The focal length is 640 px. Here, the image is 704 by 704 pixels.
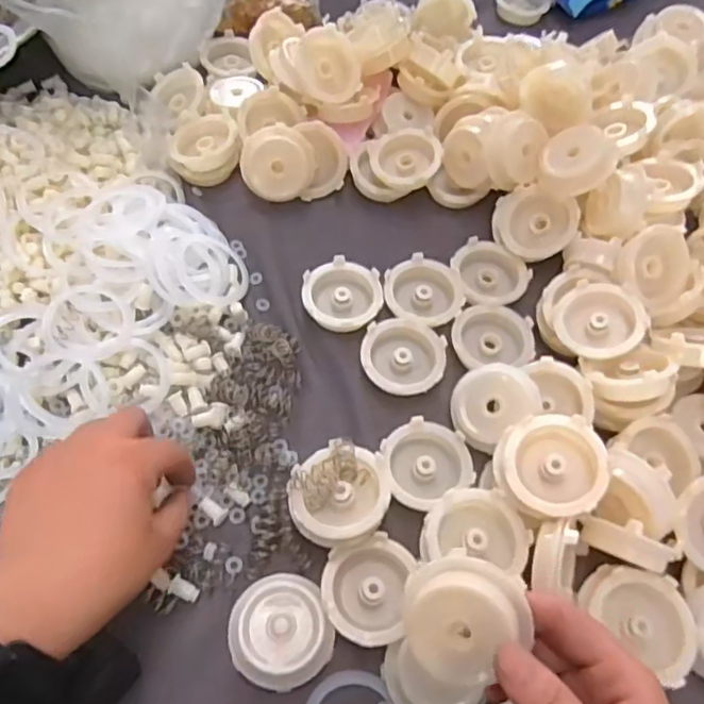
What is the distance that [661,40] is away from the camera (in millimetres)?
510

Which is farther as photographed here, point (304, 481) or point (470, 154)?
point (470, 154)

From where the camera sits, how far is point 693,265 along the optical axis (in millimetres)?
422

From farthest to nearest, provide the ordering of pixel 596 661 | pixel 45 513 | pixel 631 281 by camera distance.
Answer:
pixel 631 281 → pixel 45 513 → pixel 596 661

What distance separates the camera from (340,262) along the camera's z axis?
0.453 meters

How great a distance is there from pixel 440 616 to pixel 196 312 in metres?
0.254

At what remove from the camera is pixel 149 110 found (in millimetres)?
516

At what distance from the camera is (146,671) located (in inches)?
12.71

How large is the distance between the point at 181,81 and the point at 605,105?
33.7 cm

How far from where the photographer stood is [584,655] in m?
0.252

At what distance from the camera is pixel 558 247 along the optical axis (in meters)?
0.453

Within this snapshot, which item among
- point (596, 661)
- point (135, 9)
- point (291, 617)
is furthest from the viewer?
point (135, 9)

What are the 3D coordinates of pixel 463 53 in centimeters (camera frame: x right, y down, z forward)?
(9.6, -25.7, 55.2)

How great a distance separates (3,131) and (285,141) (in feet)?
0.675

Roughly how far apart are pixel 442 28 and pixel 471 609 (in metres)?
0.513

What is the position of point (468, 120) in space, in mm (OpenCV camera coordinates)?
(86, -171, 473)

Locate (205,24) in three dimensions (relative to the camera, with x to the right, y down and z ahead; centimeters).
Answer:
(-12.8, -28.7, 56.2)

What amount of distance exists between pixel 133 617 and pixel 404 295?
26.5cm

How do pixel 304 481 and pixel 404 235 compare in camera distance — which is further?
pixel 404 235

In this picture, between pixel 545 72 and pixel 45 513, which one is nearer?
pixel 45 513

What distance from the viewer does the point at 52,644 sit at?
24.7cm

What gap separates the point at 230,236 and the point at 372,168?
0.397 feet

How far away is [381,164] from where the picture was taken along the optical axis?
493 mm
